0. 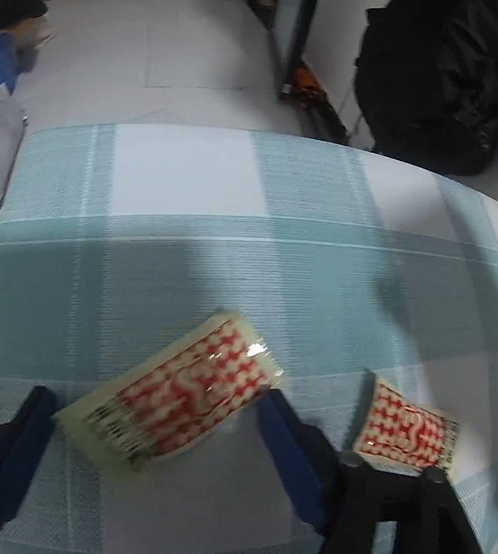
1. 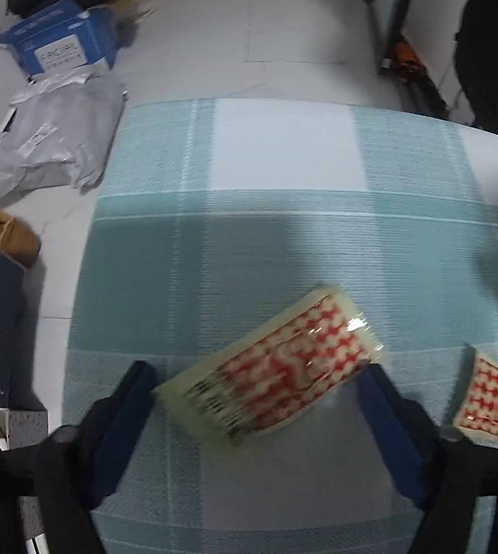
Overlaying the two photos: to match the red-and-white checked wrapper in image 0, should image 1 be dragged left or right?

left

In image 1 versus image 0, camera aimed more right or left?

left

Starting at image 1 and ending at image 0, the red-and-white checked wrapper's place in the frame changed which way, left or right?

left

